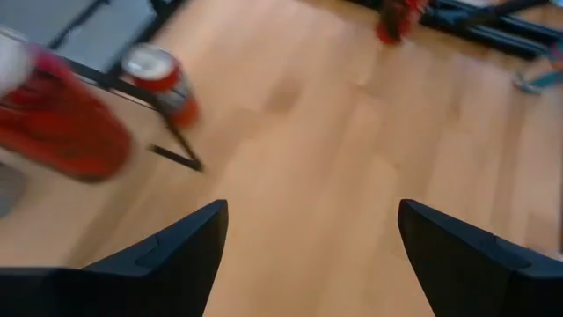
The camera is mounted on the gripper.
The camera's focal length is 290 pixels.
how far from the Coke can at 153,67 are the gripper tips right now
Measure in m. 0.313 m from the fingertips.
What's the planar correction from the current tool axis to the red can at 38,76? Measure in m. In the gripper frame, pointing the fingers straight at the red can at 38,76 calls for a shift of 0.154 m left and 0.046 m up.
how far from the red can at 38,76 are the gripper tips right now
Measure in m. 0.177 m from the fingertips.
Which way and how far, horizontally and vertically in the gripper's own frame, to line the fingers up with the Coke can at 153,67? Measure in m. The gripper should go 0.168 m left and 0.046 m up.
